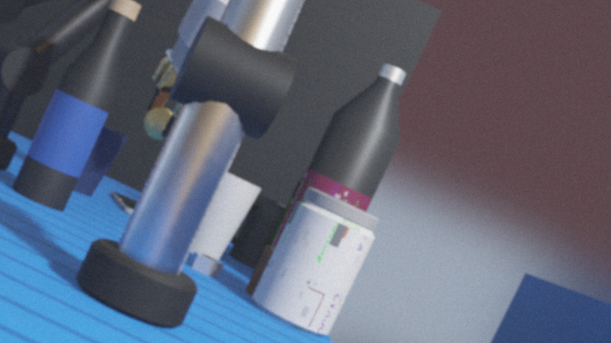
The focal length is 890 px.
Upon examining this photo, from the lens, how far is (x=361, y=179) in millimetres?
1070

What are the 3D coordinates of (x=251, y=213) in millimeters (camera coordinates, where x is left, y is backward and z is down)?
(77, -1263, 60)

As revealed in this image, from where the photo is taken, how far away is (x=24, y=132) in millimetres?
1612

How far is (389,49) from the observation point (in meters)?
1.632

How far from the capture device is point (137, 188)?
1.616 metres

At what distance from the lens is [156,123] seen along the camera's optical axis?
3.515 feet

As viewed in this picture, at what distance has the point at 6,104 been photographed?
1.002 meters

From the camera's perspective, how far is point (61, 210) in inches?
36.11

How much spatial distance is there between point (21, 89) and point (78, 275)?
458mm

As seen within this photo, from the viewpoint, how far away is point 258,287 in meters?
0.906

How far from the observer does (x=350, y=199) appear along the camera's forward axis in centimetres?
106.8

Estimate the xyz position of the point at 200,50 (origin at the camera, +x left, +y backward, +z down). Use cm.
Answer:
(7.0, -59.1, -8.1)

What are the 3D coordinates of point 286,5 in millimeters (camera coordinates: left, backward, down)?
(13, -622, -115)

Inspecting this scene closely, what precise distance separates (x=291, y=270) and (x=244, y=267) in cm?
33.9
